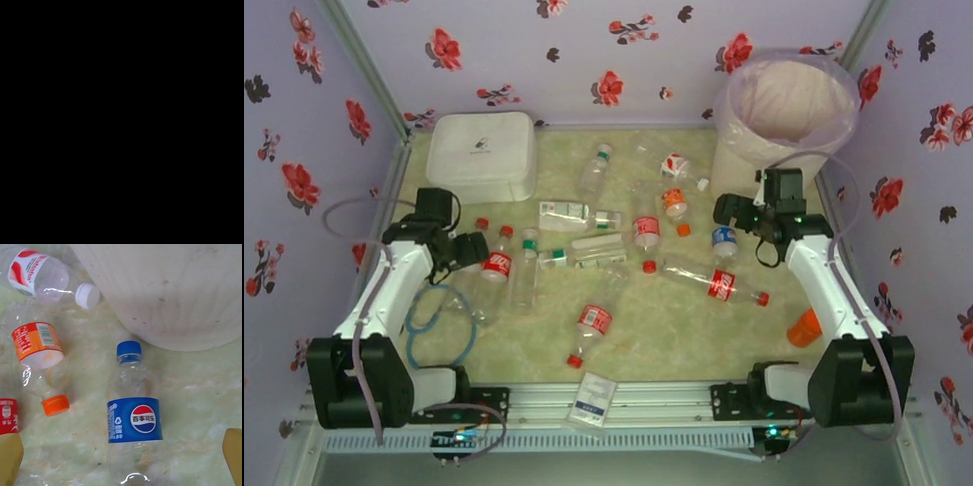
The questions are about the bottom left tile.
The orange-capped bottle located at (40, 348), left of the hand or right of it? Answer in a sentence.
To reach the orange-capped bottle located at (40, 348), the hand has to go left.
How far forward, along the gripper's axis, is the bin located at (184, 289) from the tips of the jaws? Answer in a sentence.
The gripper's remaining advance to be level with the bin located at (184, 289) is 5.2 centimetres.
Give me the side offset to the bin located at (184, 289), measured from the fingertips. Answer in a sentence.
For the fingers to line up with the bin located at (184, 289), the hand should shift 3.6 centimetres right.
